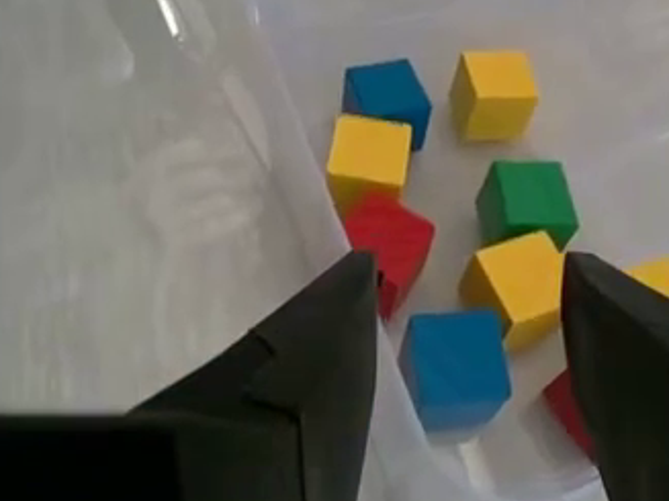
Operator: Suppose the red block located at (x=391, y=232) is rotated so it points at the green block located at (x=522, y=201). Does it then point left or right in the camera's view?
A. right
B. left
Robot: A
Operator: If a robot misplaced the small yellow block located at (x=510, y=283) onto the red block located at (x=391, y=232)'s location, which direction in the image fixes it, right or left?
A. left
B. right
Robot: B
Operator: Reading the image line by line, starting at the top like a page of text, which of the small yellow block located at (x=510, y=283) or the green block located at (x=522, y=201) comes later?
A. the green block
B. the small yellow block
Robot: B
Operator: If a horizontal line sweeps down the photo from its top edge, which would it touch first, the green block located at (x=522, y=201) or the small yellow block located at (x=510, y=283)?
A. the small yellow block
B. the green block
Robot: B
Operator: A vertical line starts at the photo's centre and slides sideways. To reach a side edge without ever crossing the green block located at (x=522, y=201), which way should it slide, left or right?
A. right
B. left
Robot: B
